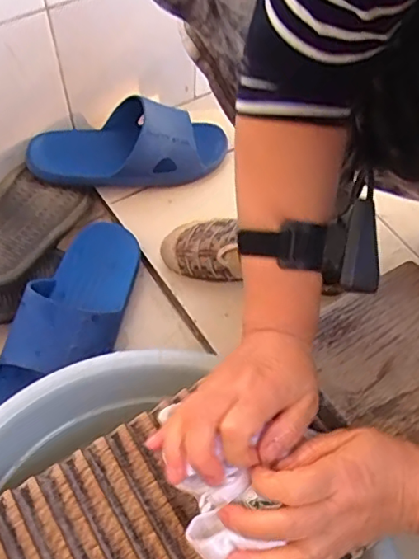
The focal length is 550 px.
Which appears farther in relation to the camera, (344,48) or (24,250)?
(24,250)

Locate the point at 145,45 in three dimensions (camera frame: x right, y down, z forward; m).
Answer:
(-0.088, -0.316, 0.779)

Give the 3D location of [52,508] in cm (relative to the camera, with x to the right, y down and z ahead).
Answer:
(-12.0, 17.5, 39.9)

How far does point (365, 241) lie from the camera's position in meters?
0.422

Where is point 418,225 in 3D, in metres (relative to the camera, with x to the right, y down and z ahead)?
(0.281, -0.071, 0.749)

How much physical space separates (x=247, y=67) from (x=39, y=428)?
344mm

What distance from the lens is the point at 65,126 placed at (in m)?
0.796

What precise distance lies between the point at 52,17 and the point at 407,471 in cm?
62.3

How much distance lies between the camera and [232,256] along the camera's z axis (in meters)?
0.643

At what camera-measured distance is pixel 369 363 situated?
482 mm

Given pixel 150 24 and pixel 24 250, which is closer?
pixel 24 250

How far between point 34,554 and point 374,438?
0.257 metres

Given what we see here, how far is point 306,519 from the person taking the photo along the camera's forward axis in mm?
318

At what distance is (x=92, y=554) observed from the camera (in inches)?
15.01

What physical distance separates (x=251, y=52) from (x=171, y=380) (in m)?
0.293

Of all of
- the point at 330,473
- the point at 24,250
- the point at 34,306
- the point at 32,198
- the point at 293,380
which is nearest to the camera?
the point at 330,473

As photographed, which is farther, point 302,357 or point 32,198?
point 32,198

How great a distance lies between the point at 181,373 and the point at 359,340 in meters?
0.169

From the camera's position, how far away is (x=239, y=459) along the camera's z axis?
33.8cm

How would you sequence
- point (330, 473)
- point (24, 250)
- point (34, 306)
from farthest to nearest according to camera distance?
point (24, 250) → point (34, 306) → point (330, 473)

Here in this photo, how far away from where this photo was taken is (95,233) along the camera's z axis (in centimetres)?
67.9

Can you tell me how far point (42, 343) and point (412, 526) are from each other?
389 mm

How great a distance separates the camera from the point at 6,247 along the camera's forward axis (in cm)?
62.5
